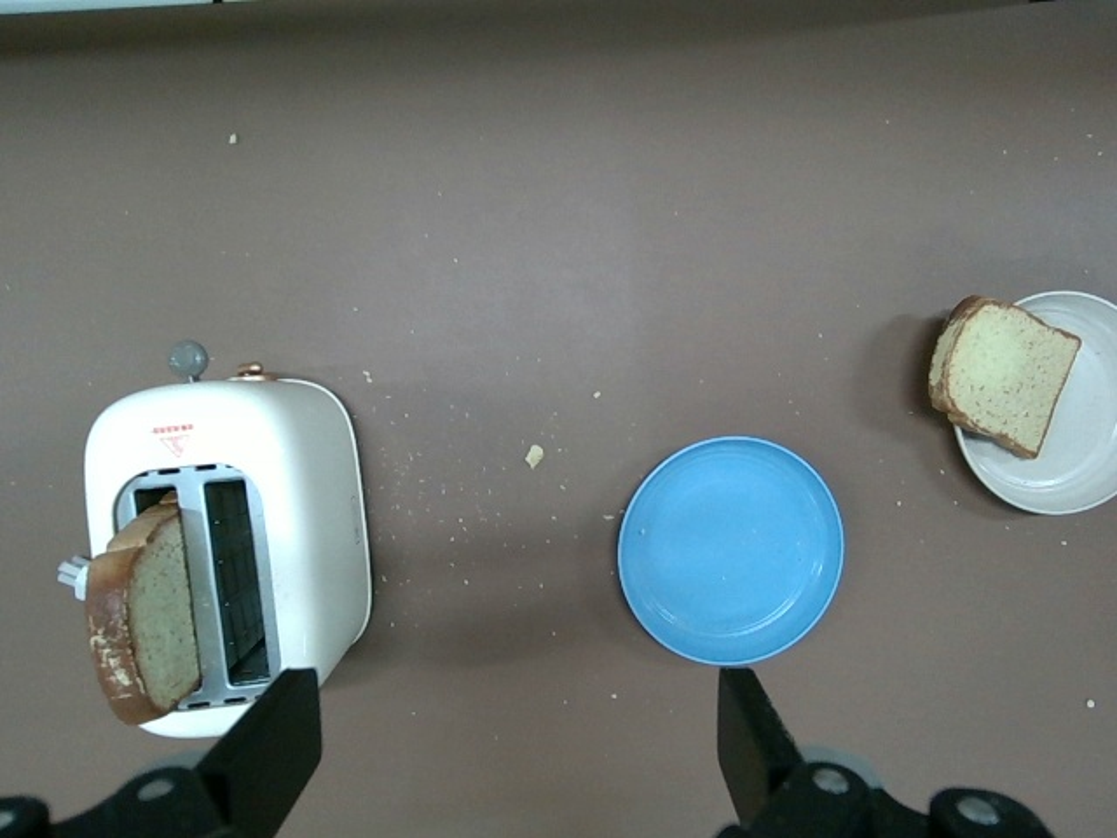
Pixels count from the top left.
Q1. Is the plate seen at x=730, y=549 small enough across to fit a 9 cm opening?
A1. No.

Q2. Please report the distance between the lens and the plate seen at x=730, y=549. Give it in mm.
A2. 593 mm.

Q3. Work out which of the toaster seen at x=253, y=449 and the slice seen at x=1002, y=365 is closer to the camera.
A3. The toaster.

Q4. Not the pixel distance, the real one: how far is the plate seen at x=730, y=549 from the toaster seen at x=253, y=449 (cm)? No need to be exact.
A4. 39 cm.

